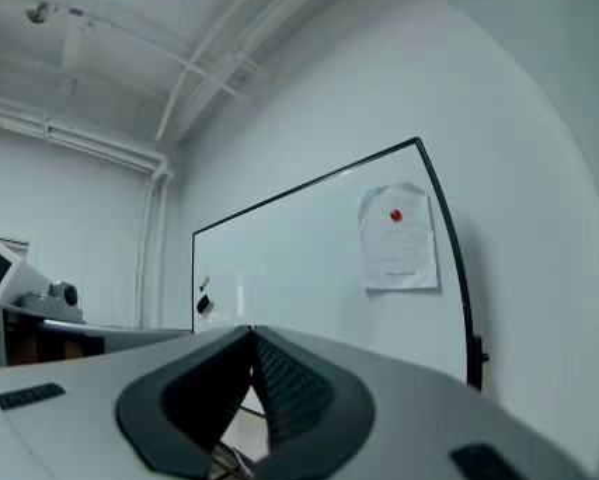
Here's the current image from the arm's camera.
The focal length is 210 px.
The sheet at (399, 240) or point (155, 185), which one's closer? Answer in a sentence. The sheet at (399, 240) is closer to the camera.
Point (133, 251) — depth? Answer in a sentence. It's about 1.75 m away.
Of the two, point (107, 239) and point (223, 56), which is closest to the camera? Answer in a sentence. The closer one is point (223, 56).
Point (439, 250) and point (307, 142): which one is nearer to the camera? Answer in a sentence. The closer one is point (439, 250).
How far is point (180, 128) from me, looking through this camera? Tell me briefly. Close to 2.07 m.
